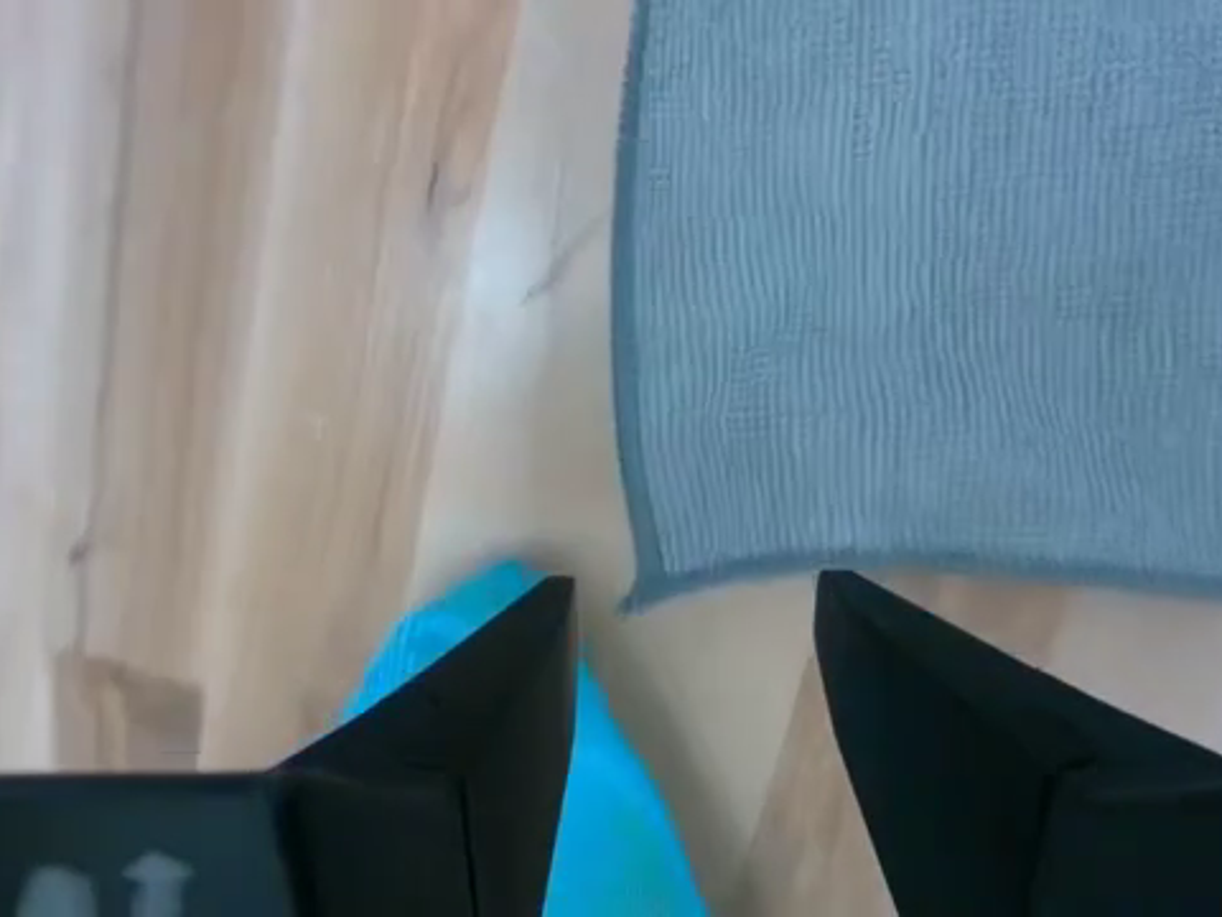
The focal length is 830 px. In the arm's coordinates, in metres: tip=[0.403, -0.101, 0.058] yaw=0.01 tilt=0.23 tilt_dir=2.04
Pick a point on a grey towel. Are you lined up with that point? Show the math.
Grey towel: pixel (1019, 227)
Going straight down, the gripper lands at: (697, 517)
Gap right in the picture ≈ 0.060 m
Gap up in the picture ≈ 0.056 m
Picture right, in the arm's axes = (cos(yaw), sin(yaw)) = (cos(0.01), sin(0.01)) = (1.000, 0.010)
Picture up, in the arm's axes = (-sin(yaw), cos(yaw)) = (-0.010, 1.000)
Move = gap right * picture right + gap up * picture up = 0.060 * (1.000, 0.010) + 0.056 * (-0.010, 1.000) = (0.059, 0.057) m
Target = tip + move = (0.403, -0.101) + (0.059, 0.057) = (0.462, -0.044) m
Distance to move = sqrt(0.059^2 + 0.057^2) = 0.082 m
Lined up (within 0.02 m)? 0.082 >= 0.02, so no
